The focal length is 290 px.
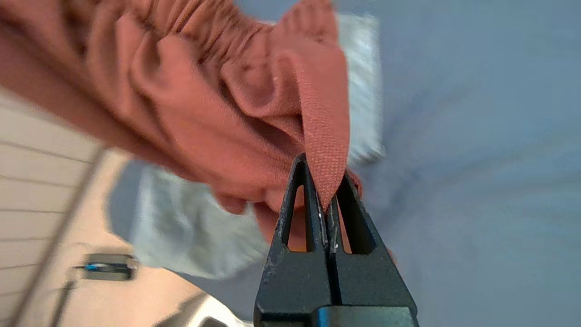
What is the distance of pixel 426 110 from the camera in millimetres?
481

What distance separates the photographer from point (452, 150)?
0.454m

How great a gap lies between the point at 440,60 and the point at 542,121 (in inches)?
6.90

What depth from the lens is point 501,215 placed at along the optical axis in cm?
40.4

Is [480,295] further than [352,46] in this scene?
No

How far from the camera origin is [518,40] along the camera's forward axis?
0.448 metres

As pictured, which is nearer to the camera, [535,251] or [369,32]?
[535,251]

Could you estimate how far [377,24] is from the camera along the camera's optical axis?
20.84 inches

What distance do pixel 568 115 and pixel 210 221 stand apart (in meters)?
0.572

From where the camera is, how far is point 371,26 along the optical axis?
529 millimetres

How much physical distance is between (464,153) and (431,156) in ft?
0.154

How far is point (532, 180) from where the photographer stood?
0.406 metres

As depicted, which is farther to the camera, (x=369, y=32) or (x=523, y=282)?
(x=369, y=32)

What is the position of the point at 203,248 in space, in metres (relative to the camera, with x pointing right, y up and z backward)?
(-0.159, -0.150, -0.517)

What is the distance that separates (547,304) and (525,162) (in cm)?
18.5

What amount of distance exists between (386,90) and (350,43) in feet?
0.358

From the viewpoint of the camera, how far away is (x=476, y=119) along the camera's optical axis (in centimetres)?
45.1

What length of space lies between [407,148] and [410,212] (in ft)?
0.345

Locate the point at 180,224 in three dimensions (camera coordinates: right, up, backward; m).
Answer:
(-0.209, -0.112, -0.543)

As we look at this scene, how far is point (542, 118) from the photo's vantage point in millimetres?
417

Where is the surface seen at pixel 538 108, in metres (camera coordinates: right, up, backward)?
(0.358, 0.081, -0.422)
